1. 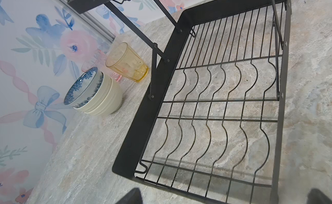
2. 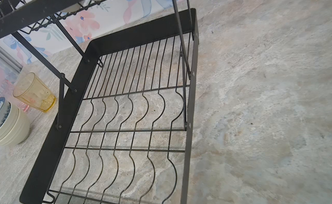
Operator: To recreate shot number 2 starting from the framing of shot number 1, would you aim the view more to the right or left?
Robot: right
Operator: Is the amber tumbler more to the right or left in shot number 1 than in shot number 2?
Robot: right
